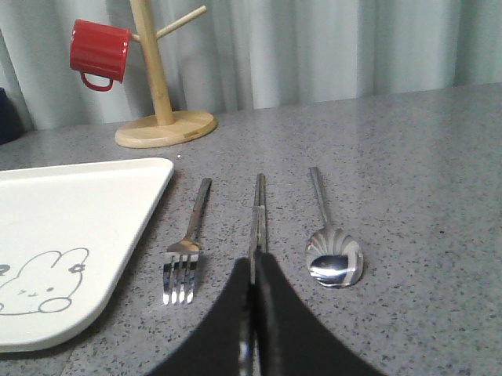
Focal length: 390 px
Operator: Moving forward 9.9 inches along where it's aimed, does the hand stay short of the spoon located at [333, 254]? Return JSON.
Robot: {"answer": false}
Operator: What lateral correction lines the TCP up with the plate located at [74, 219] in inches? Return JSON. Use signs: + is right.
Robot: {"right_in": -6.4}
Operator: do i go right to grab the spoon located at [333, 254]? Return JSON.
Robot: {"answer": true}
Operator: how far in front of the tool tip is the plate located at [74, 219], along the approach
[inches] Return JSON.
Robot: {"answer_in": 8.6}
